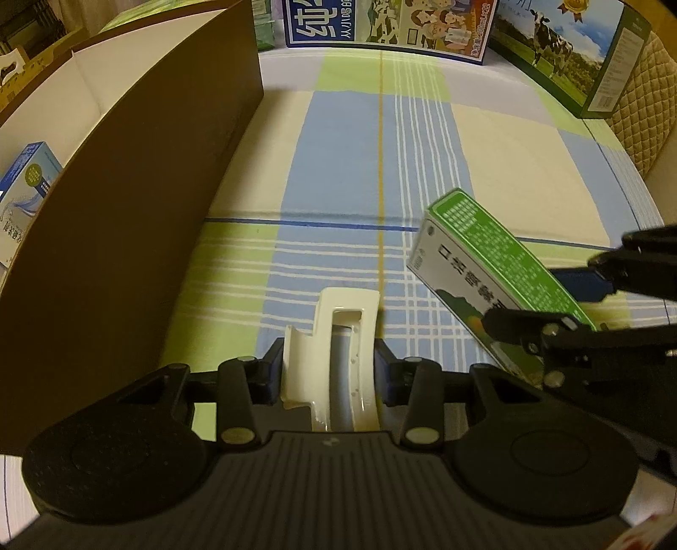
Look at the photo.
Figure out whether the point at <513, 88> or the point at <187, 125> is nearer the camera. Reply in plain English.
Comparing the point at <187, 125> with the point at <513, 88>, the nearer to the camera is the point at <187, 125>.

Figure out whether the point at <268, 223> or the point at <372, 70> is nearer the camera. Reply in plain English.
Comparing the point at <372, 70> with the point at <268, 223>, the nearer to the camera is the point at <268, 223>.

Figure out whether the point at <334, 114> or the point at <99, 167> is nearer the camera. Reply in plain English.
Comparing the point at <99, 167> with the point at <334, 114>, the nearer to the camera is the point at <99, 167>.

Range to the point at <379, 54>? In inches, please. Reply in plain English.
The scene depth at the point at <379, 54> is 13.5 inches.

